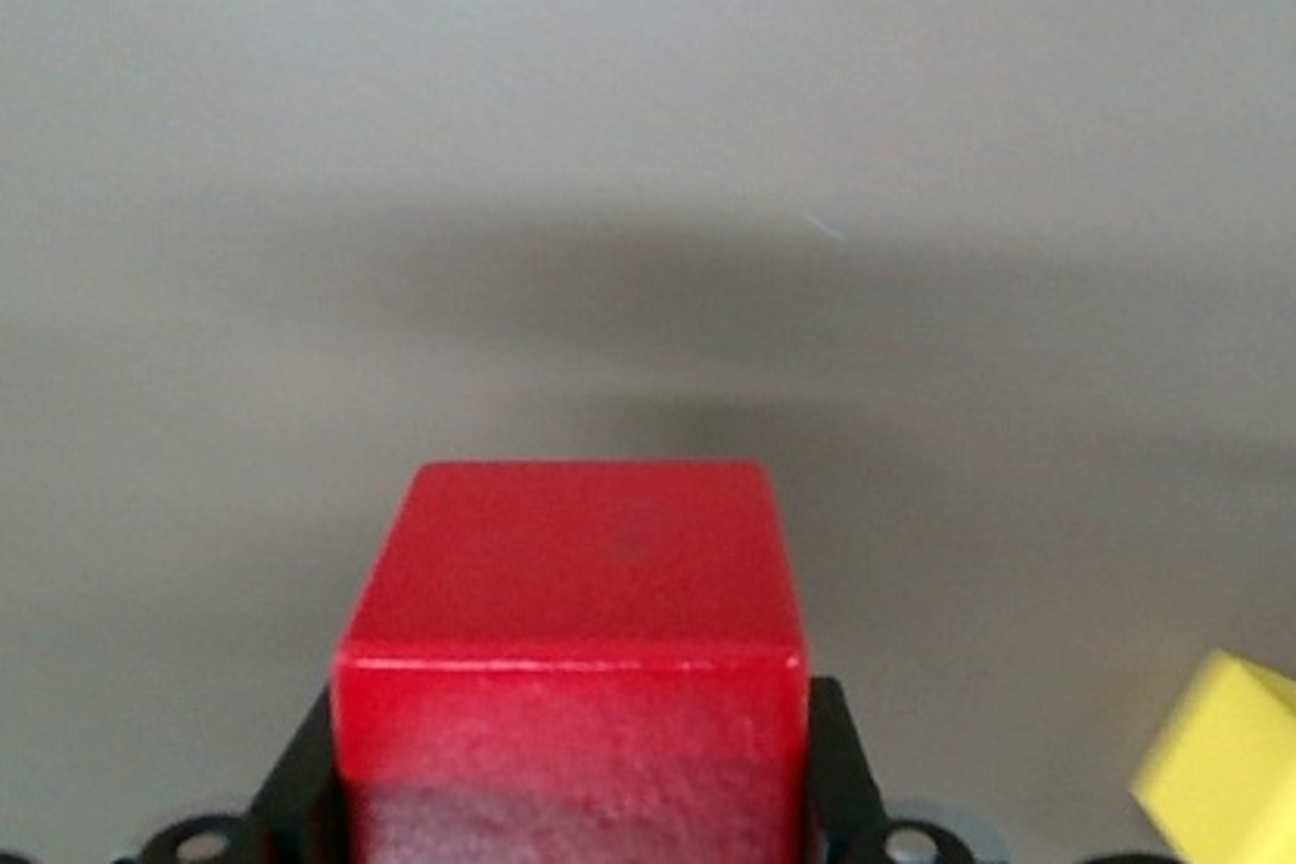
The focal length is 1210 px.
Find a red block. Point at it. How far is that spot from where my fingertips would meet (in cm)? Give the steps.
Where the fingertips would meet: pixel (583, 739), depth ≈ 16.4 cm
Red block: pixel (570, 682), depth ≈ 13.0 cm
Ahead = object depth - fingertip depth = 13.0 - 16.4 = -3.4 cm
Right of the fingertips ≈ 0.1 cm
Down from the fingertips ≈ -1.9 cm
Distance = √(ahead² + right² + down²) = √((-3.4)² + 0.1² + (-1.9)²) = 3.9 cm
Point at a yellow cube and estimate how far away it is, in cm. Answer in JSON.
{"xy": [1275, 784], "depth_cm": 28.6}
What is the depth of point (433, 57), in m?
0.283
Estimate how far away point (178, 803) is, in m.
0.321
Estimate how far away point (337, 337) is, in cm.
29.7
